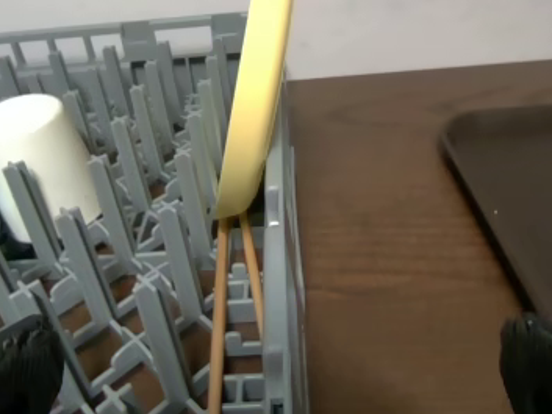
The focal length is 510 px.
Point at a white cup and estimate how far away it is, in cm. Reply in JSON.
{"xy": [24, 130], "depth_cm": 32.0}
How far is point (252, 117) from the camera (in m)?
0.26
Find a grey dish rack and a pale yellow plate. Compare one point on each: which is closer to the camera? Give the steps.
Grey dish rack: at (144, 94), depth ≈ 39.9 cm
Pale yellow plate: at (266, 32), depth ≈ 25.0 cm
Comparison: 25.0 < 39.9
Answer: pale yellow plate
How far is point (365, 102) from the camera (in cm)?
54.9
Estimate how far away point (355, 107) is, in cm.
54.0
